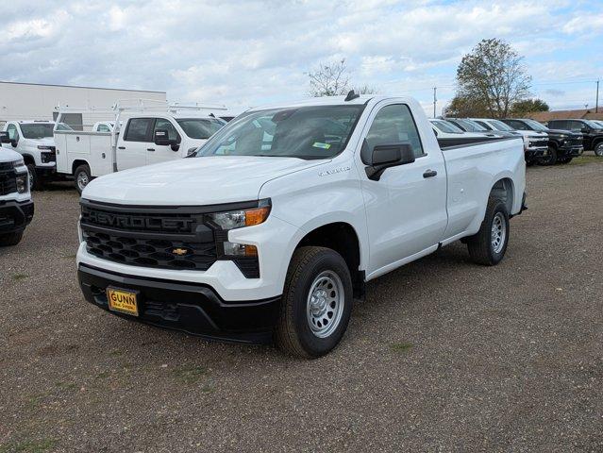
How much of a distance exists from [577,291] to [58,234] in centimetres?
744

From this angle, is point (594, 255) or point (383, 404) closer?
point (383, 404)

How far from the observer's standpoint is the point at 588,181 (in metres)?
15.5

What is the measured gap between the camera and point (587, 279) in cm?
586

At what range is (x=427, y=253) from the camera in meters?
5.37

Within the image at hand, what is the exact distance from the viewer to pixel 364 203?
4.32 metres

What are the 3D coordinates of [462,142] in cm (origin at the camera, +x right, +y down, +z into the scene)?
(173, -90, 611)

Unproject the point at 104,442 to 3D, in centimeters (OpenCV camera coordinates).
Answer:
(-108, 119, 314)

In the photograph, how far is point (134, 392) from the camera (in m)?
3.69

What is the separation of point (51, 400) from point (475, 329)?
10.3 feet

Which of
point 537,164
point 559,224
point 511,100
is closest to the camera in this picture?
point 559,224

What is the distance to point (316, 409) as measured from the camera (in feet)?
11.2

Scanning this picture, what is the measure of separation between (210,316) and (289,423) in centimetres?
80

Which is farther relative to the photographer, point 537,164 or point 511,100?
point 511,100

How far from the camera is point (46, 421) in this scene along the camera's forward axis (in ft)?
11.0

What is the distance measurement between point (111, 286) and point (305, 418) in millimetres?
1588

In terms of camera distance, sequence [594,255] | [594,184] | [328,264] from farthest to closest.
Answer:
[594,184] → [594,255] → [328,264]

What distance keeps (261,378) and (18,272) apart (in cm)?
420

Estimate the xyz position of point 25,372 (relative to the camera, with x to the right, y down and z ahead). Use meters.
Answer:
(-1.93, 1.02, 3.99)

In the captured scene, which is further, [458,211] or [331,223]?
[458,211]

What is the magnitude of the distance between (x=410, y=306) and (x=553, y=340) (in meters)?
1.29

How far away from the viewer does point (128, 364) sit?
13.5ft

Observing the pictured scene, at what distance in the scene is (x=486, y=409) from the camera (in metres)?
3.36
